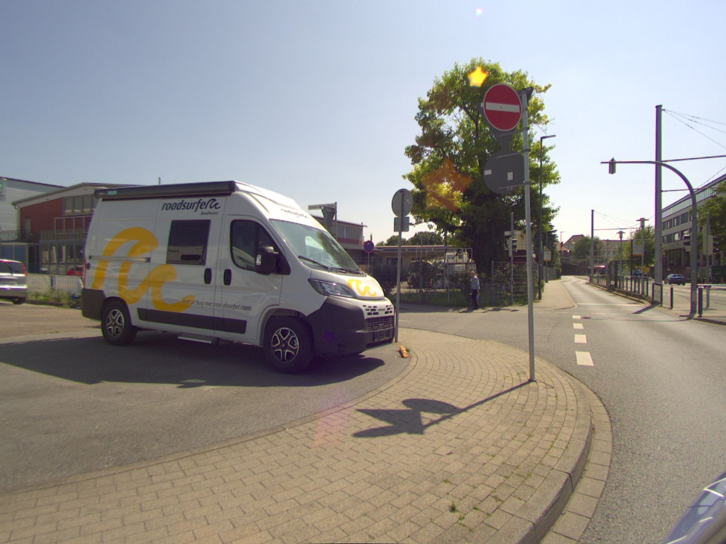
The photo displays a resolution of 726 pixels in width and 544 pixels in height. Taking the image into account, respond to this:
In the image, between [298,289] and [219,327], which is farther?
[219,327]

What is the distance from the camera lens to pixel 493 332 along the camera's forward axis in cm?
1187

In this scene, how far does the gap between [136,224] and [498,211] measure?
2317 centimetres

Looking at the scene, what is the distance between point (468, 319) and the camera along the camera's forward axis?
50.4ft

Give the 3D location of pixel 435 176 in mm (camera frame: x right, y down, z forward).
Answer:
(4450, -5669, 27750)

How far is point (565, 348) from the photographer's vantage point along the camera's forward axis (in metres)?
9.25

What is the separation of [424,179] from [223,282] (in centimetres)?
2225

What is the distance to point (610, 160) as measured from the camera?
19743 millimetres

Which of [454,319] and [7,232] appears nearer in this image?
[454,319]

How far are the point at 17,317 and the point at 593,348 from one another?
44.0 feet

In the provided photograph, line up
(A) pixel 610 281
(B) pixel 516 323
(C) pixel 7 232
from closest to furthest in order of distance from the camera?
(B) pixel 516 323
(A) pixel 610 281
(C) pixel 7 232

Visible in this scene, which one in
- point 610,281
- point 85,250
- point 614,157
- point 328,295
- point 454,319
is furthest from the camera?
point 610,281

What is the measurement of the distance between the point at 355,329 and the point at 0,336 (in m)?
6.64

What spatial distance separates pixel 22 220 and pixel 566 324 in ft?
170

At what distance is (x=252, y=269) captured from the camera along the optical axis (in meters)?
6.20

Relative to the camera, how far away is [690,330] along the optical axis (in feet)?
41.0

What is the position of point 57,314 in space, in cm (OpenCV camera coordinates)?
(-837, 111, 1221)

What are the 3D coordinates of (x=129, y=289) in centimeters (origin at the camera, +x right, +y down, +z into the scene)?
(-379, 27, 726)

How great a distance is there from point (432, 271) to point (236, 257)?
16.3 meters

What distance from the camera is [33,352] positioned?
6.56 m

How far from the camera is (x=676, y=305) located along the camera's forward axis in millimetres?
20613

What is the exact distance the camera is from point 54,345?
7.09 meters

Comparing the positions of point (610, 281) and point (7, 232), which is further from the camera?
point (7, 232)
